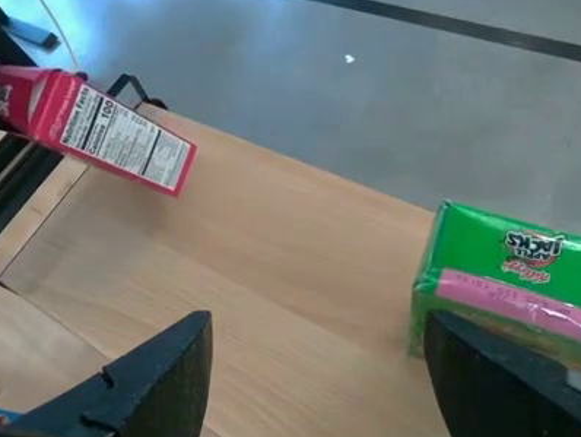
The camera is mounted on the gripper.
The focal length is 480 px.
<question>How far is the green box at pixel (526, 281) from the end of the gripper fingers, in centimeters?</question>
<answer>10.1 centimeters</answer>
